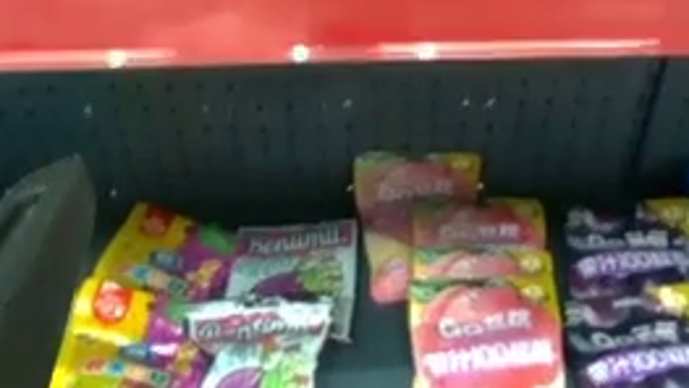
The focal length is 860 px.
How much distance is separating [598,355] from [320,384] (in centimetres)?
21.1

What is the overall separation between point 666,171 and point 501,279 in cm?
21.2

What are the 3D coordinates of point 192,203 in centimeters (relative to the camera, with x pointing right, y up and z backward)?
(-13.7, -1.0, -79.1)

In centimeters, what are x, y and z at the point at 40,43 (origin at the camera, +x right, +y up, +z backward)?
(-10.9, 5.4, -31.6)

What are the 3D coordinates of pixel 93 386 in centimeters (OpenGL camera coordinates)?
(-18.3, -14.1, -63.2)

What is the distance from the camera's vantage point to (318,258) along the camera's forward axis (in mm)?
727

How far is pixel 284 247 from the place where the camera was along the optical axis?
739 mm

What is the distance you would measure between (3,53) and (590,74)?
505 mm

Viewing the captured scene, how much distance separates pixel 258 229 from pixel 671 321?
0.349 m

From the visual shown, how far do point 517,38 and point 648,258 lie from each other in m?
0.453

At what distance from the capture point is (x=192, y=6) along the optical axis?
1.015 feet

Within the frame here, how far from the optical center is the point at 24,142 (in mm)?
752

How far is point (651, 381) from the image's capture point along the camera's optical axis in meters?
0.626

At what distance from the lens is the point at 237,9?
0.309 m

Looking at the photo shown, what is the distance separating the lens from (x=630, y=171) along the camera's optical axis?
77.0 centimetres

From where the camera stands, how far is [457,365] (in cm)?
62.6

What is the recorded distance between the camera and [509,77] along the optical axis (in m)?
0.707
